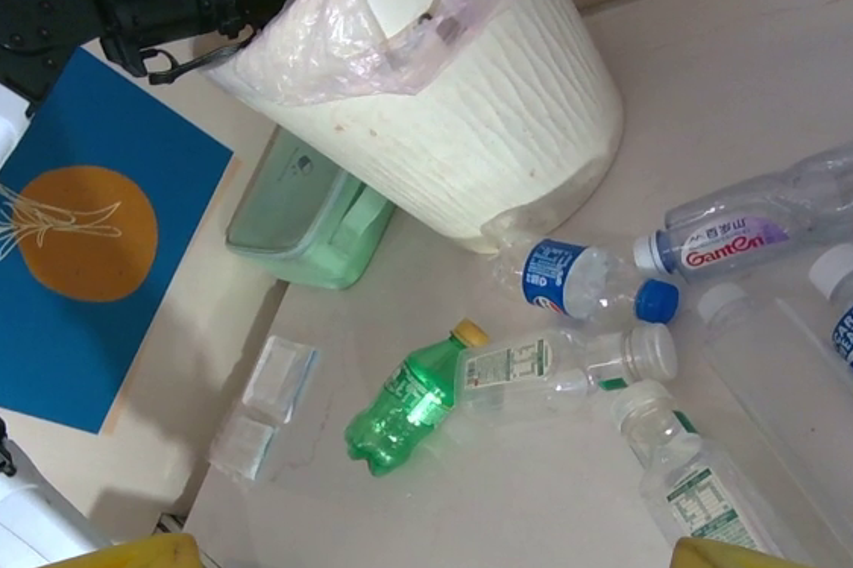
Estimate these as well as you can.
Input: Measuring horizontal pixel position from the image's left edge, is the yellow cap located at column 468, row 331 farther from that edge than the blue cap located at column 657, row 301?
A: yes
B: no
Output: B
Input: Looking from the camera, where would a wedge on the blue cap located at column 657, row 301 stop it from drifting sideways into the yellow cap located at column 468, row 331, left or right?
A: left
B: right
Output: A
